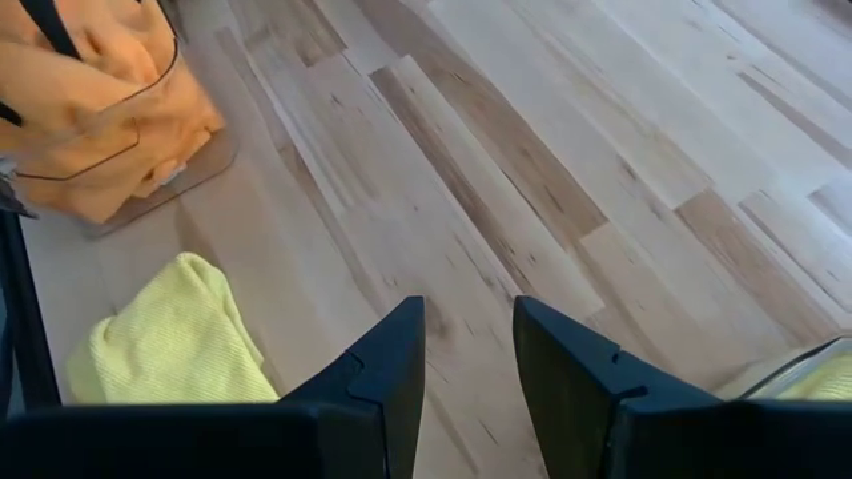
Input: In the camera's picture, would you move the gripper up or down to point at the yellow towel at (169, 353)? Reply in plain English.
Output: Down, as the camera sees it.
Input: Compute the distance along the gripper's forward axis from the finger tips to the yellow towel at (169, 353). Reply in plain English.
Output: About 13.7 cm along the axis.
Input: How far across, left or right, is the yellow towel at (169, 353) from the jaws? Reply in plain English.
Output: 18.1 cm to the left, approximately.
